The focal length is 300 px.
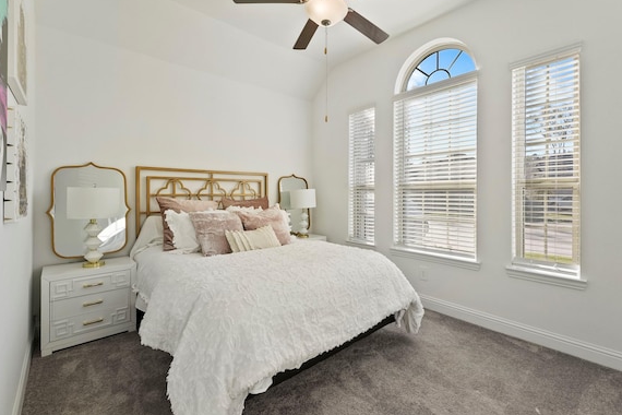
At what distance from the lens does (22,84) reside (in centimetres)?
176

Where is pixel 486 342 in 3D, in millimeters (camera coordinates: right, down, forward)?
(1479, 1133, 2515)

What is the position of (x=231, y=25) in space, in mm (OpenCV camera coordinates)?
(-880, -2030, 3286)

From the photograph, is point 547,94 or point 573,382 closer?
point 573,382

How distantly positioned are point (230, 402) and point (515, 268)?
2.49 m

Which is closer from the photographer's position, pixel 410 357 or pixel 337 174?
pixel 410 357

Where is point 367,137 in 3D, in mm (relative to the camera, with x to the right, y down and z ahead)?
(757, -951, 3962)

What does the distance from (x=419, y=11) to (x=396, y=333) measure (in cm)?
315

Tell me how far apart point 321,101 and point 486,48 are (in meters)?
2.39

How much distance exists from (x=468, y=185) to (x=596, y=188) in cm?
95

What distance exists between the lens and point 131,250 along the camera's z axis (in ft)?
10.2

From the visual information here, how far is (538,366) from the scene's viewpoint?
2.16 metres

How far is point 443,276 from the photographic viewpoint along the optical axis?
3124 millimetres

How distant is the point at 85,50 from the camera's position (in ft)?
9.58

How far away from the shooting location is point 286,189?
14.7 feet

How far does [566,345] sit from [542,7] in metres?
2.73

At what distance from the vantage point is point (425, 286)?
10.8 feet

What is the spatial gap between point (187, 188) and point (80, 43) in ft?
5.60

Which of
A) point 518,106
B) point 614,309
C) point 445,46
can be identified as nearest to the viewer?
point 614,309

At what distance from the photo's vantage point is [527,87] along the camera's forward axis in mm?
2505

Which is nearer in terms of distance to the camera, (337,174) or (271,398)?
(271,398)

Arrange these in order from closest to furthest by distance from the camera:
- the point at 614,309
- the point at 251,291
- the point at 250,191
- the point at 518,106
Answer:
the point at 251,291, the point at 614,309, the point at 518,106, the point at 250,191

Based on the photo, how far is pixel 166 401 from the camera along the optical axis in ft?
6.01
